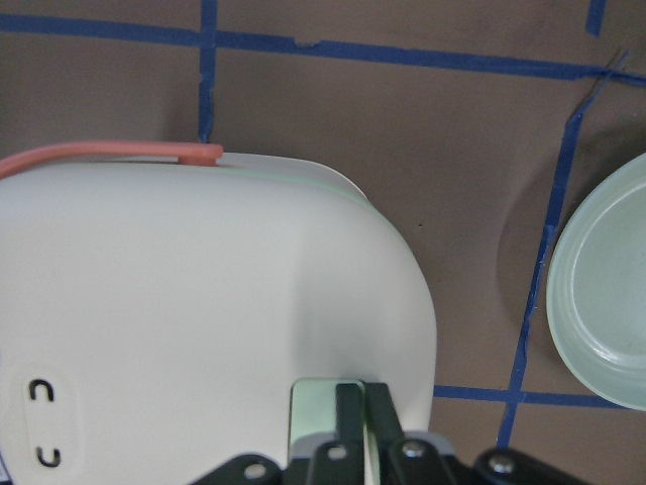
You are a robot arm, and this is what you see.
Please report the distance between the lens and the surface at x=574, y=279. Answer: Around 32.9 cm.
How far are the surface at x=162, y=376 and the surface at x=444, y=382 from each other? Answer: Around 25.8 cm.
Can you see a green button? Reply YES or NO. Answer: YES.
